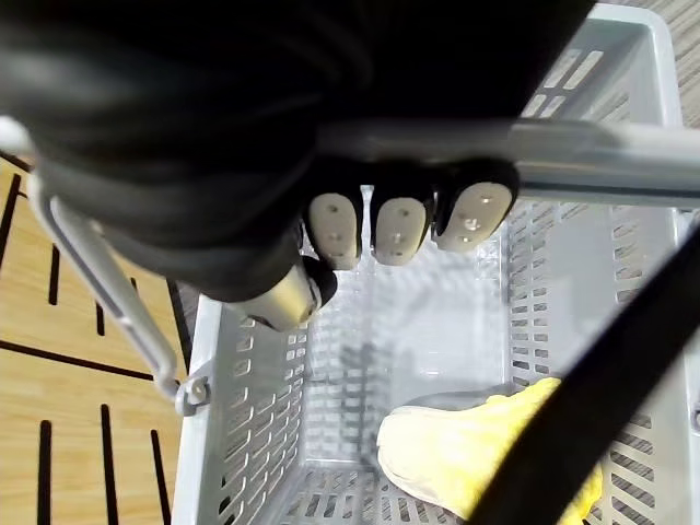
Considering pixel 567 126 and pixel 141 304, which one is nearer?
pixel 567 126

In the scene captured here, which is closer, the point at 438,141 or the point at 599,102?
the point at 438,141

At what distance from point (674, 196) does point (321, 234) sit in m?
0.091

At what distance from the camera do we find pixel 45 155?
0.159 ft

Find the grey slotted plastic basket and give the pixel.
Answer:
(258,421)

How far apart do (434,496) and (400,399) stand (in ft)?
0.320

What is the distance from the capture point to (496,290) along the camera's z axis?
0.358 meters

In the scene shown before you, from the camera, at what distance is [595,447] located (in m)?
0.154

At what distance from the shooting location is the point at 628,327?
110 millimetres

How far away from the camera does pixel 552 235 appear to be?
280 mm

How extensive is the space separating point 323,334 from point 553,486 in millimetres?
241

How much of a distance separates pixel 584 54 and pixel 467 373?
0.918 feet

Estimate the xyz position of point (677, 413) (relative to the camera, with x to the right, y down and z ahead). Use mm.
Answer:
(163, 67, 156)

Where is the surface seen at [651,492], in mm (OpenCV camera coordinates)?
(169, 118, 174)

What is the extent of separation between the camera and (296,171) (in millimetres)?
62

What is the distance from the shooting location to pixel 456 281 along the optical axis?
1.195 feet

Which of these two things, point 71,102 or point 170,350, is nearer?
point 71,102

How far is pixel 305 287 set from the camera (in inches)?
3.82
